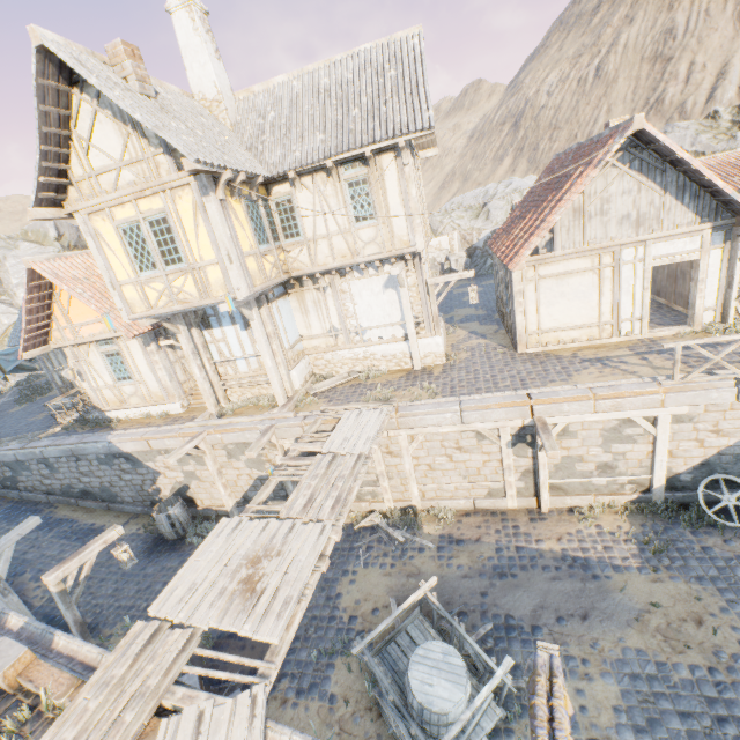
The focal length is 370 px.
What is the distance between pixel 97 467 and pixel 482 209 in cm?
3020

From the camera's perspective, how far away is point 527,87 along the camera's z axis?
2707 inches

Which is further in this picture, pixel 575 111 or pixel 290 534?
pixel 575 111

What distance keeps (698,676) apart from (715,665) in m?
0.40

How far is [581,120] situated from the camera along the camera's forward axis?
168 feet

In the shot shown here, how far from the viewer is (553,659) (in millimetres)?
4500

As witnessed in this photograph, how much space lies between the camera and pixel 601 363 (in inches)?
419

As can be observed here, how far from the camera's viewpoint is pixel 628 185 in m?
10.1

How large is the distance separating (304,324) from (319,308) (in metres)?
0.90

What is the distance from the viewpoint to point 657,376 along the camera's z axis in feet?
30.3

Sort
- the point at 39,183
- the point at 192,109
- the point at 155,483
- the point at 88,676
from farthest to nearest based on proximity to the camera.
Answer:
the point at 155,483 → the point at 192,109 → the point at 39,183 → the point at 88,676

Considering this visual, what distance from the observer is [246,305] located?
437 inches

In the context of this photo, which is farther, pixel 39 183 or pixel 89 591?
pixel 89 591

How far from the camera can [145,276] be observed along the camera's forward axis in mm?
10125

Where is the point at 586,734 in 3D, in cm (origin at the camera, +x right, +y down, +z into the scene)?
(354, 596, 604)

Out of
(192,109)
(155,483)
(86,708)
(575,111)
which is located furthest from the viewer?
(575,111)

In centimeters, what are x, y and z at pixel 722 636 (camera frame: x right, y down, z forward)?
(653, 494, 686)

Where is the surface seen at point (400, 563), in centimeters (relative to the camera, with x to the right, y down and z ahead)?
(81, 513, 980)

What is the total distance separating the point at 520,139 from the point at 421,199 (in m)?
62.6

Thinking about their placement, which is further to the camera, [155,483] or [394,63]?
[155,483]

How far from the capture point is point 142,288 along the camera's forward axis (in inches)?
404

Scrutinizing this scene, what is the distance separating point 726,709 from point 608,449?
16.3ft

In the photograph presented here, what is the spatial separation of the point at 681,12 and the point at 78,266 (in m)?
71.7
